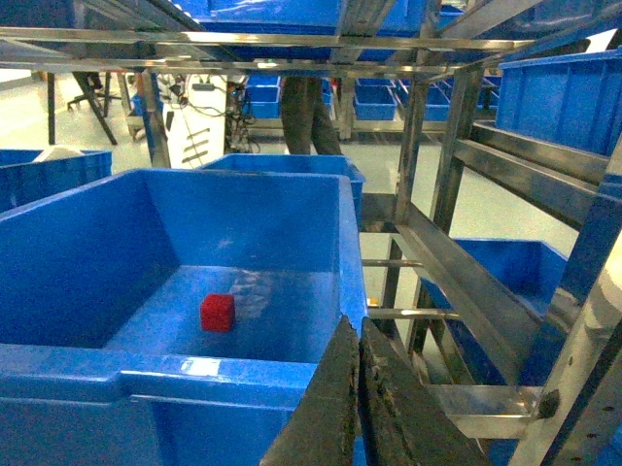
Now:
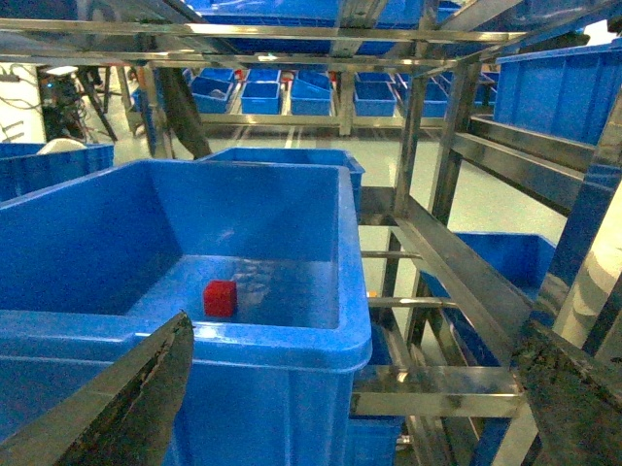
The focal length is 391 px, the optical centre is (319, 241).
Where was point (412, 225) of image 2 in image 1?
[414, 233]
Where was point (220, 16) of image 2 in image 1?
[217, 22]
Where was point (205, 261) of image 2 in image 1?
[203, 272]
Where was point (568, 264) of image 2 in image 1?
[579, 280]
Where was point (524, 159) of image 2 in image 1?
[529, 168]
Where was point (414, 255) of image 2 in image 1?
[415, 264]
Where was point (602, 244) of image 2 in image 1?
[616, 261]
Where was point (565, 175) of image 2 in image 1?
[572, 185]
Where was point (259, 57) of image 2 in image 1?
[258, 64]
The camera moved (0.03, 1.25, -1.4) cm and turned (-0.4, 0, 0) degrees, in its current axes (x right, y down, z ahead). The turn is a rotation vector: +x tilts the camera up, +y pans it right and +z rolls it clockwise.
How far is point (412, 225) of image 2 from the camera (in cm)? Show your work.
Same point in image 1: (414, 233)
Lens distortion: small
Corrected for the turn = (414, 233) rotated by (0.4, 0, 0) degrees = (414, 230)
Shift in y = 230 − 225 = 5 px, too small to triangulate
Estimated depth ≈ 100.4 cm
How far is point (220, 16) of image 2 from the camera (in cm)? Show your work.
Same point in image 1: (217, 22)
Lens distortion: small
Corrected for the turn = (217, 22) rotated by (0.4, 0, 0) degrees = (217, 18)
Shift in x = 217 − 220 = -3 px, too small to triangulate
Estimated depth ≈ 60.3 cm
